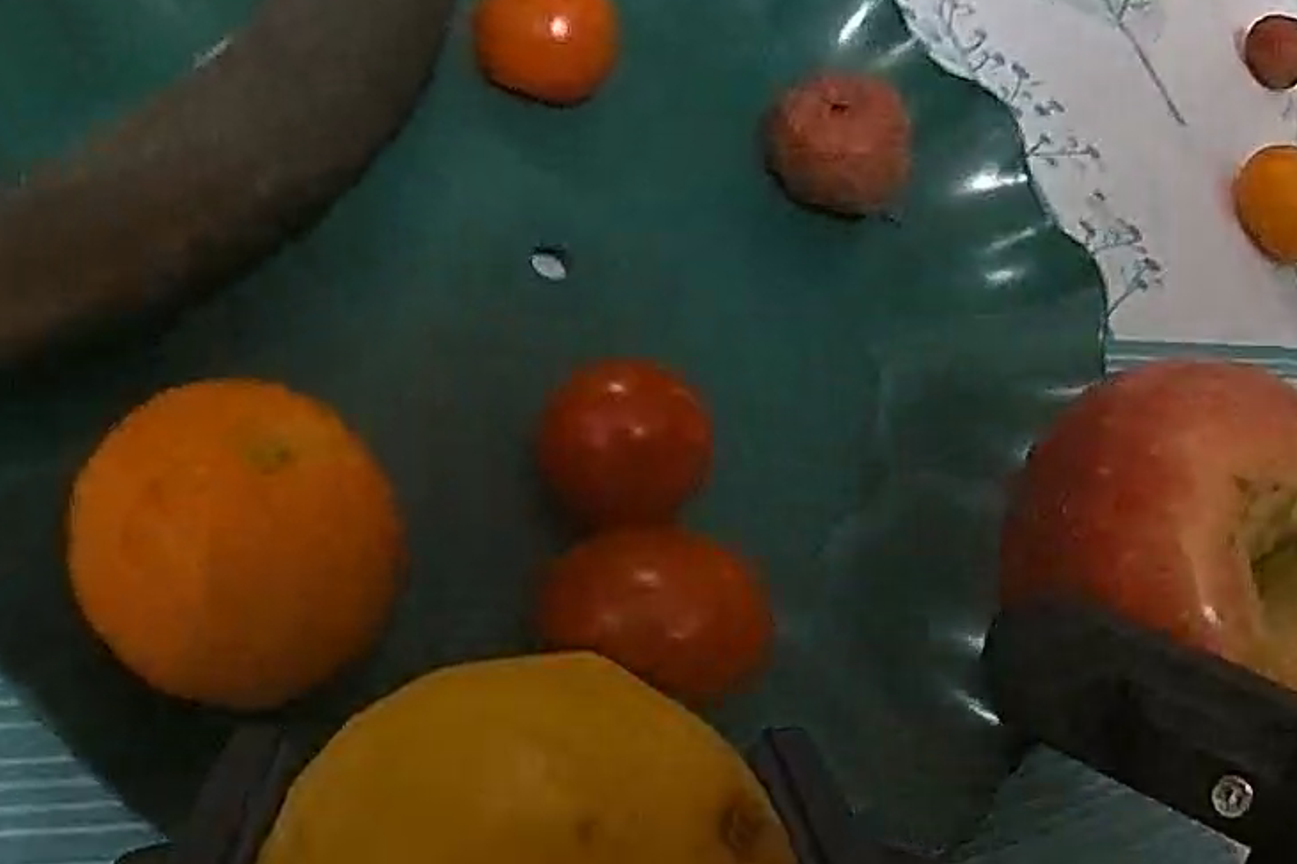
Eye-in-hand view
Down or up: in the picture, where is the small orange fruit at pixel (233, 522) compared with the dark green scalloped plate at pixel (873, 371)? down
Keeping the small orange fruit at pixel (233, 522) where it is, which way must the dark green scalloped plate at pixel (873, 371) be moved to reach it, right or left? left
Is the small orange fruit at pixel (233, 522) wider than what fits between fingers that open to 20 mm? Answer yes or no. yes
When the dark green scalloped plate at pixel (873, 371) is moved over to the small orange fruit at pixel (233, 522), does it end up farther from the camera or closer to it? closer
